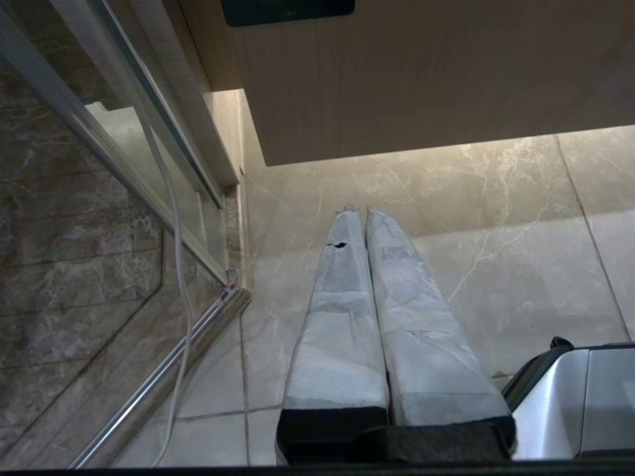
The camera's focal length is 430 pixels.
The surface at column 633, row 447: more than 0.2 m from the lens or not? (Y/N)
Y

How far does the surface at column 131, row 205 lie from the point of view of this shot (meters)? Leave out the unit.
0.702

Relative to the camera, is the surface at column 519, row 156 farther off than the surface at column 143, row 133? (Y/N)
Y

Quick one: the surface at column 561, row 437 or the surface at column 232, row 318, which is farther out from the camera?
surface at column 232, row 318

